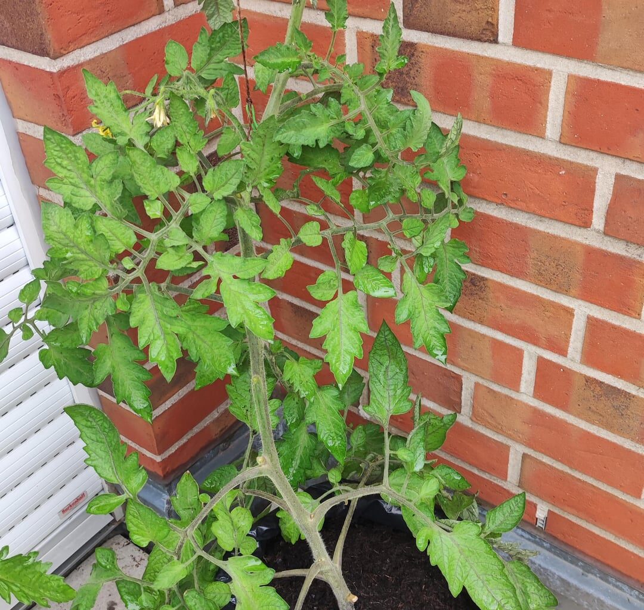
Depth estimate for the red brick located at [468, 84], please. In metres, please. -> 1.110 m.
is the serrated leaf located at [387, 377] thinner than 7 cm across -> Yes.
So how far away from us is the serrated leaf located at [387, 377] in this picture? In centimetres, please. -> 115.2 cm.
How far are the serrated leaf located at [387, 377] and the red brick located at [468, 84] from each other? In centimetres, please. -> 32.3 cm.
